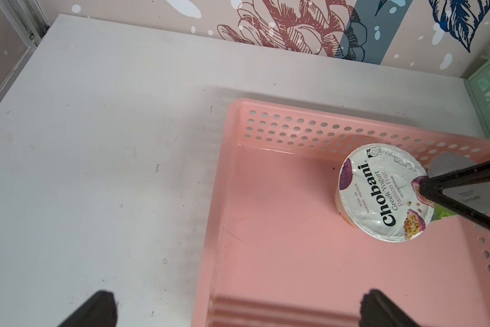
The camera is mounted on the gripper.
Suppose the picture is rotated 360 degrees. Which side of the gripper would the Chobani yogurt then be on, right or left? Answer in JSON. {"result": "right"}
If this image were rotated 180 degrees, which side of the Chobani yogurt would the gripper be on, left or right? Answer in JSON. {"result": "right"}
